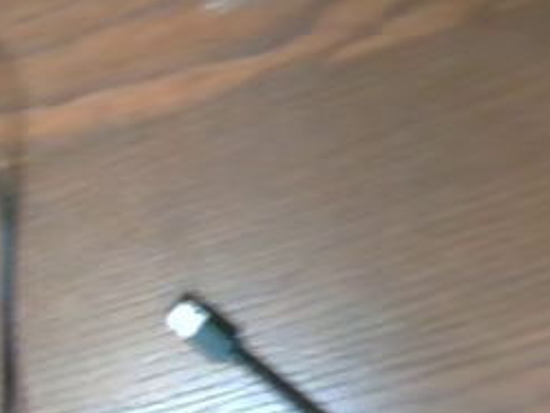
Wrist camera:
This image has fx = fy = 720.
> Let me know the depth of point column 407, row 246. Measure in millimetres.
314 mm or so.
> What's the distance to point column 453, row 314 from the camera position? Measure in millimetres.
I'd estimate 314 mm.
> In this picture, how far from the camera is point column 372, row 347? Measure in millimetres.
Looks like 316 mm.
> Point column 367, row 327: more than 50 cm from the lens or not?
No.
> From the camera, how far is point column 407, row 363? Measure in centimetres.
Approximately 31.6 cm.
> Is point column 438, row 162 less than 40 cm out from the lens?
Yes.
